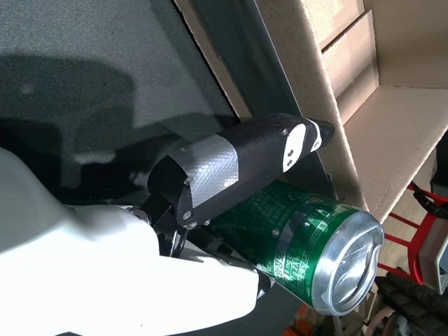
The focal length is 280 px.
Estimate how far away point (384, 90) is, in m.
0.312
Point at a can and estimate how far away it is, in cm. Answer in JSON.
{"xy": [313, 241], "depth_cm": 11.7}
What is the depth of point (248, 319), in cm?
30.6
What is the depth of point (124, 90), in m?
0.172
